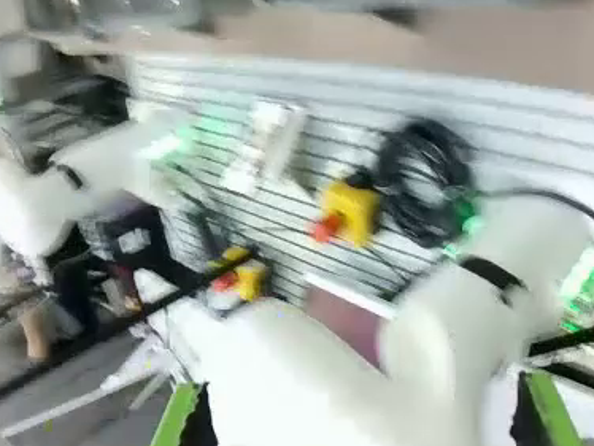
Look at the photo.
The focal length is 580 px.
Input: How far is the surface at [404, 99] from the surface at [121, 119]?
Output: 82.7 inches
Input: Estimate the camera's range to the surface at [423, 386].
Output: 15.7 inches
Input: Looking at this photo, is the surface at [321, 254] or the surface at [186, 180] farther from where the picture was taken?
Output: The surface at [186, 180]
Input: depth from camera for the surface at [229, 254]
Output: 41.8 inches
